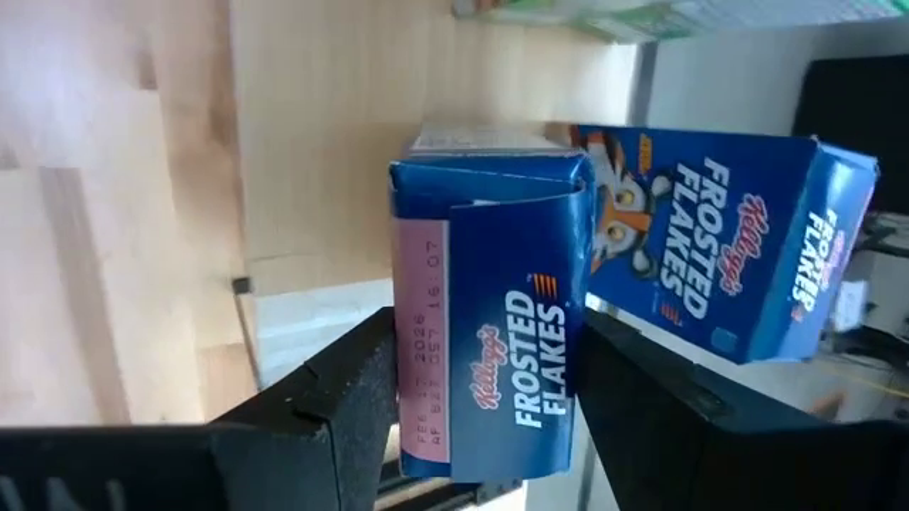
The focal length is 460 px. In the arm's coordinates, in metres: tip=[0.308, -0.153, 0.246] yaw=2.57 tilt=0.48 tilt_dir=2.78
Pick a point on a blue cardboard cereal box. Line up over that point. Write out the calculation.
Blue cardboard cereal box: pixel (489, 307)
Going straight down, the gripper lands at: (496, 330)
Offset right in the picture ≈ -0.012 m
Offset up in the picture ≈ 0.013 m
Picture right, in the arm's axes = (cos(yaw), sin(yaw)) = (cos(2.57), sin(2.57)) = (-0.841, 0.541)
Picture up, in the arm's axes = (-sin(yaw), cos(yaw)) = (-0.541, -0.841)
Move = offset right · picture right + offset up · picture up = -0.012 · (-0.841, 0.541) + 0.013 · (-0.541, -0.841) = (0.003, -0.017) m
Target = tip + move = (0.308, -0.153) + (0.003, -0.017) = (0.311, -0.170) m
Distance to move = √(0.003² + (-0.017)²) = 0.017 m
Already lined up (within 0.02 m)? 0.017 < 0.02, so yes
